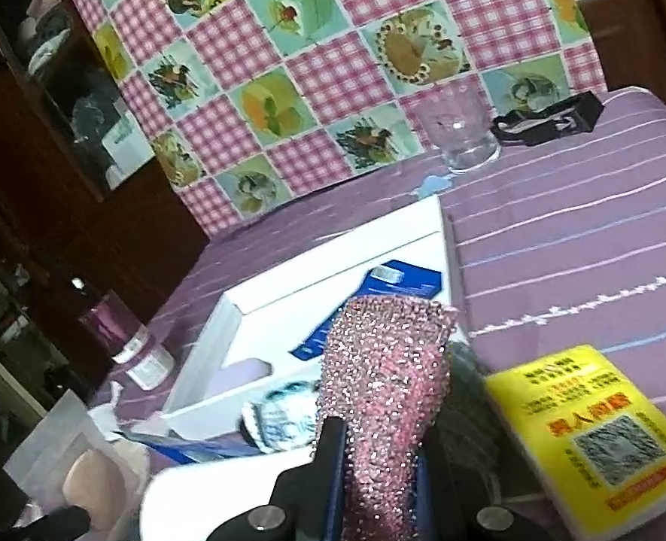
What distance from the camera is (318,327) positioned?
414mm

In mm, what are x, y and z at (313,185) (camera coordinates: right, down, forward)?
(-35, -148, 794)

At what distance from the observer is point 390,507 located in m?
0.088

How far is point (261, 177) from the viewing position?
2.653ft

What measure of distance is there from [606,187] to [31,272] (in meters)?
1.564

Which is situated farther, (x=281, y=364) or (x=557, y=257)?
(x=281, y=364)

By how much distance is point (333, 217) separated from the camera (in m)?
0.660

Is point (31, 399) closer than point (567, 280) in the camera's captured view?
No

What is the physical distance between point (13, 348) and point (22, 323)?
0.152 m

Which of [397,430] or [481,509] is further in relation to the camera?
[397,430]

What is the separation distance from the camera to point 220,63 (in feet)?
2.181

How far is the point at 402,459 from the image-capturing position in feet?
0.303

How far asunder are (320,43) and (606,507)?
63.0 centimetres

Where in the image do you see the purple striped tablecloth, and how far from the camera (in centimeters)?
(644, 238), 27.9 centimeters

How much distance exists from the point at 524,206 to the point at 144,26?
649 mm

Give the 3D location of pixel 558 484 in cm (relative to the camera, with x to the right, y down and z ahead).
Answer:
(8.7, 8.3, 15.0)

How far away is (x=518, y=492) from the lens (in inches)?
7.51

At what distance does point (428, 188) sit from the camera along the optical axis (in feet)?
1.848
